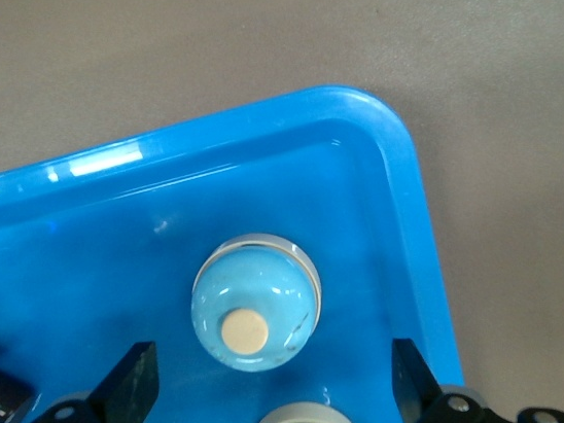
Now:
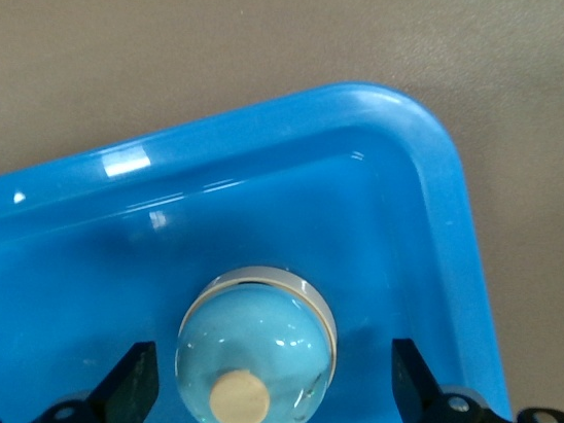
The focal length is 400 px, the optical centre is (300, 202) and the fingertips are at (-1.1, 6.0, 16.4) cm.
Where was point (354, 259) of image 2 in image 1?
[335, 228]
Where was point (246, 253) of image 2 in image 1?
[246, 224]
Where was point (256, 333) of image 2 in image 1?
[257, 283]
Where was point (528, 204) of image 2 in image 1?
[473, 182]
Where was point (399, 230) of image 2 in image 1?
[371, 203]
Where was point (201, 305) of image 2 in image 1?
[210, 264]
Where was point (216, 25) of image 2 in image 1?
[222, 36]
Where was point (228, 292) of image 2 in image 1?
[233, 253]
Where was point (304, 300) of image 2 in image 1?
[294, 258]
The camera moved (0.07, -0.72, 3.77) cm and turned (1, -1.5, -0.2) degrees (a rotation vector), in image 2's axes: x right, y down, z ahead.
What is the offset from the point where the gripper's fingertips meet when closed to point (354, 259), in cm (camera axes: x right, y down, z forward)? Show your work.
Same point in image 1: (335, 228)
Lens distortion: small
Corrected for the turn = (335, 228) rotated by (-1, 1.5, 0.2) degrees = (346, 235)
Shift in y = 235 − 259 = -24 px
Pixels from centre = 235 − 202 = 33 px
Depth = (focal length × move down − pixels from centre × move ahead) / shift = (400 × (-0.72) − 33 × 3.77) / (-24) = (-288 − 124.41) / (-24) = -412.41 / (-24) = 17.2 cm
Right of the camera = (x − centre x) × depth / focal length = (354 − 300) × 17.2 / 400 = 2.3 cm
Down from the camera = (y − centre y) × depth / focal length = (259 − 202) × 17.2 / 400 = 2.5 cm
Offset = (right, down, depth) − fingertips = (2.3, 2.5, 17.2) − (-1.1, 6.0, 16.4) = (3.4, -3.5, 0.8) cm
Between the fingers? no
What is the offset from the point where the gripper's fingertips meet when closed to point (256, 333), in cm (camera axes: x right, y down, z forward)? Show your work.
Same point in image 1: (257, 283)
Lens distortion: small
Corrected for the turn = (257, 283) rotated by (-1, 1.5, 0.2) degrees = (267, 290)
Shift in y = 290 − 333 = -43 px
Pixels from centre = 290 − 202 = 88 px
Depth = (focal length × move down − pixels from centre × move ahead) / shift = (400 × (-0.72) − 88 × 3.77) / (-43) = (-288 − 331.76) / (-43) = -619.76 / (-43) = 14.4 cm
Right of the camera = (x − centre x) × depth / focal length = (256 − 300) × 14.4 / 400 = -1.6 cm
Down from the camera = (y − centre y) × depth / focal length = (333 − 202) × 14.4 / 400 = 4.7 cm
Offset = (right, down, depth) − fingertips = (-1.6, 4.7, 14.4) − (-1.1, 6.0, 16.4) = (-0.5, -1.3, -2.0) cm
Between the fingers? maybe
